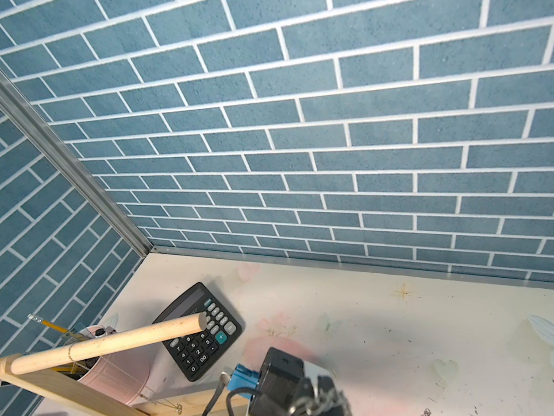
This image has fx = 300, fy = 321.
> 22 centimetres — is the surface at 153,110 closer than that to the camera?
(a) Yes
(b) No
(b) No
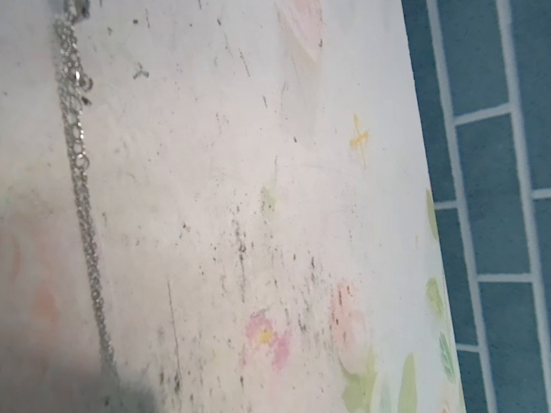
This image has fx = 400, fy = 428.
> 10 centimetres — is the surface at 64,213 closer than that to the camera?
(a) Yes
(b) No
(a) Yes
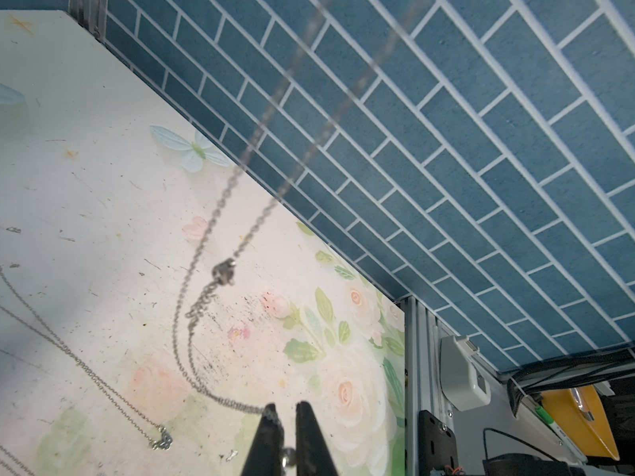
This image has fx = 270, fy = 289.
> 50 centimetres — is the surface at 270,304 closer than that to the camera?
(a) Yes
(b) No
(a) Yes
